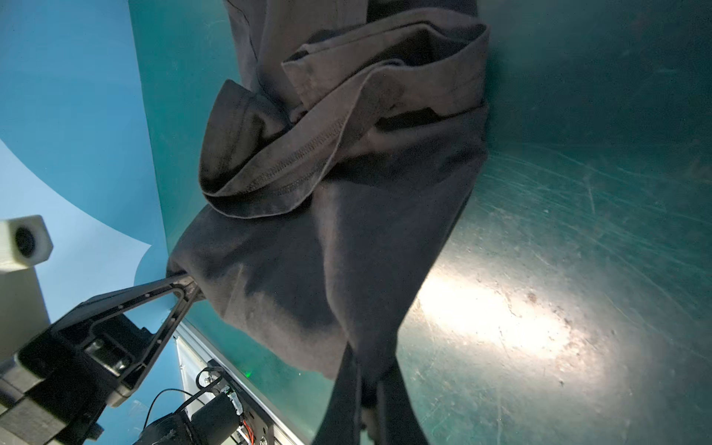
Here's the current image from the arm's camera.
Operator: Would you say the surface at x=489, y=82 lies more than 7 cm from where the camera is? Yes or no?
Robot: Yes
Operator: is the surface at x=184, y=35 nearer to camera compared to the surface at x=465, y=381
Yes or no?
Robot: No
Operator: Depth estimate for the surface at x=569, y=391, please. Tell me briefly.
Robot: Roughly 15.2 cm.
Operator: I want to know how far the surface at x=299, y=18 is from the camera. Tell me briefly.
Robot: 18.2 cm.
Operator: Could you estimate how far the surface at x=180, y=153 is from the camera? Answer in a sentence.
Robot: The surface at x=180, y=153 sits about 42.8 cm away.
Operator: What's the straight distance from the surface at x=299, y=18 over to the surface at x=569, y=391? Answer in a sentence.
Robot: They're about 29.1 cm apart.
